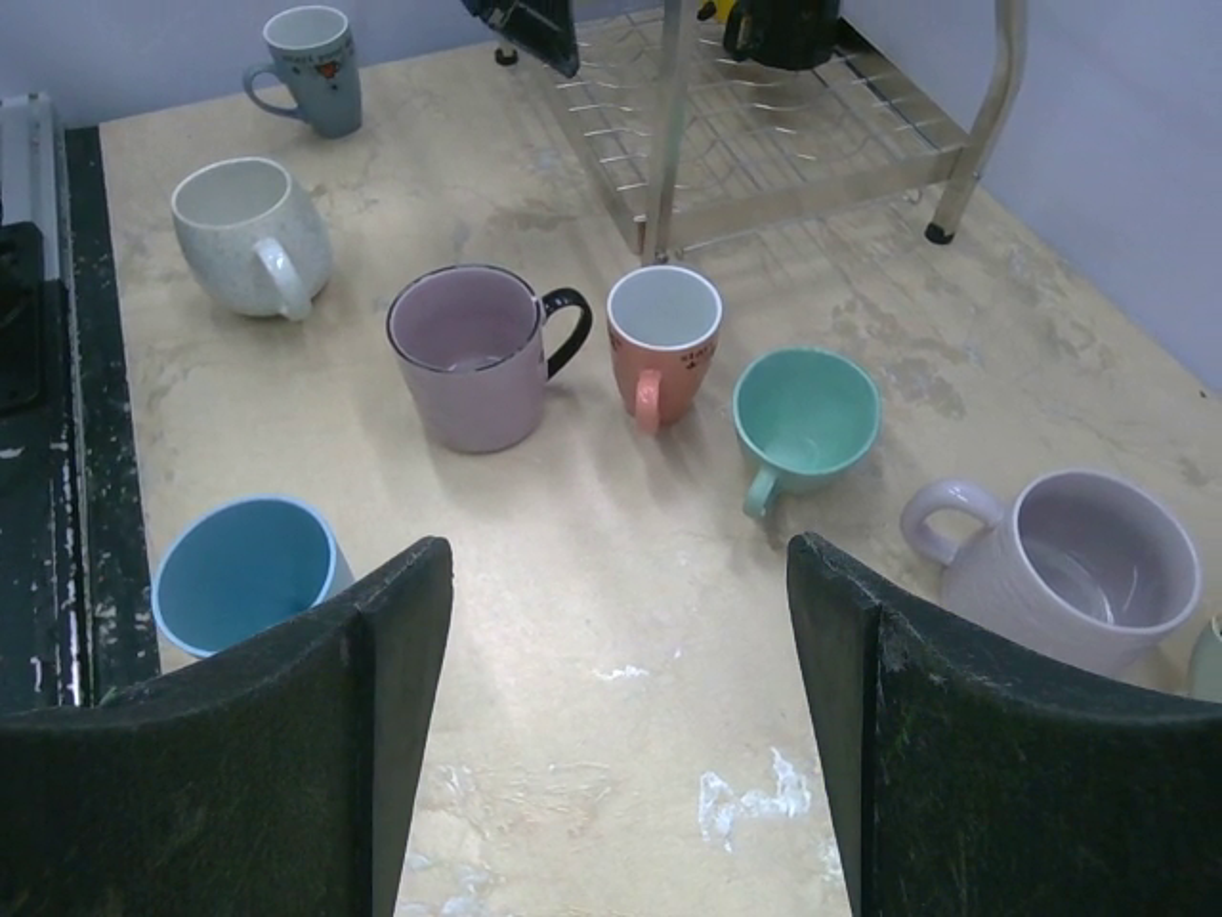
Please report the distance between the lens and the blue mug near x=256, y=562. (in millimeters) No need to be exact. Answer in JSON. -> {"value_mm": 369}
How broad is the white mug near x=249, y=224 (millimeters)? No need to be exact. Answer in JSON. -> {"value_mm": 92}
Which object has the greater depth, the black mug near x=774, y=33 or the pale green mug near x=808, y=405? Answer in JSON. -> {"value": "black mug"}
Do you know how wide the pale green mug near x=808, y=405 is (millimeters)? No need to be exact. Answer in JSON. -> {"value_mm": 81}
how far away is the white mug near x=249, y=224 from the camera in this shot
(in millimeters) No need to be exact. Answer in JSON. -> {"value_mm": 480}
